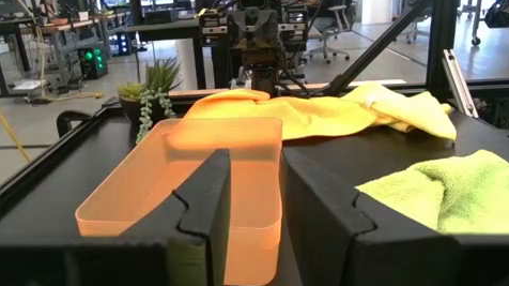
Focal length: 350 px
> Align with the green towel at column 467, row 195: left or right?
Right, as far as I can tell.
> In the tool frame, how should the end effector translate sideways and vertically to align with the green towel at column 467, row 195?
Move 24.9cm to the right and 15.9cm down.
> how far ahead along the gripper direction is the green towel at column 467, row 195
Approx. 21.6cm.
